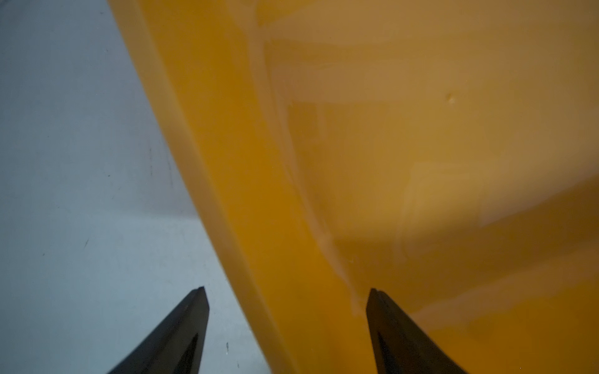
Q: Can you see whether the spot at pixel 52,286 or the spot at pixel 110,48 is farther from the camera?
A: The spot at pixel 52,286 is deeper.
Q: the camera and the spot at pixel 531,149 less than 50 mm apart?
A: no
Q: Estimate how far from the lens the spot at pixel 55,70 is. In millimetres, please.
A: Maybe 129 mm.
